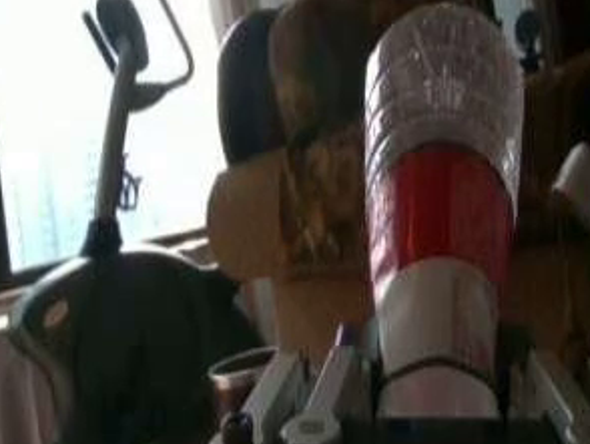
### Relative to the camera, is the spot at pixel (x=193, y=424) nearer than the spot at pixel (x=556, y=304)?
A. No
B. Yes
A

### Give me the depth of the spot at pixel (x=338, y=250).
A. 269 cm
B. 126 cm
B

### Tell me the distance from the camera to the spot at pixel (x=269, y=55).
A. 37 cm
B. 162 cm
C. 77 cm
B

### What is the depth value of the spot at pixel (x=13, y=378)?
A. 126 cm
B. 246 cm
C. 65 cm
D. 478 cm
B

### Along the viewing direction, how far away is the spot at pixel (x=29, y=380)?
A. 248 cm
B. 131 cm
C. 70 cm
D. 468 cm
A

